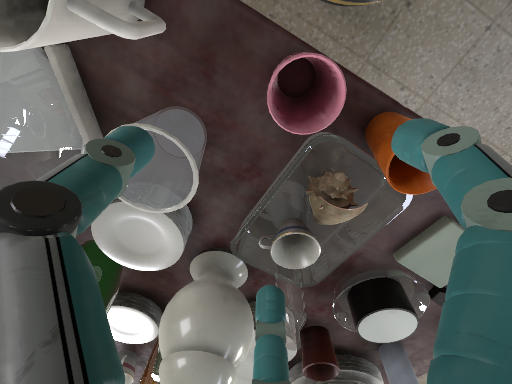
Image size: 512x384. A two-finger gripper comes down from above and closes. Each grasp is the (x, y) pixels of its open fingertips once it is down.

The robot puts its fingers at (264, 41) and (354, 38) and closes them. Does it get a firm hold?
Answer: No

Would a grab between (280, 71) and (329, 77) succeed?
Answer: No

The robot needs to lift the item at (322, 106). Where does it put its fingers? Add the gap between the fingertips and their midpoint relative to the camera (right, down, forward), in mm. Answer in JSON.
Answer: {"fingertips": [[269, 123], [348, 96]], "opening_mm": 88, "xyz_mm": [56, -90, 296]}

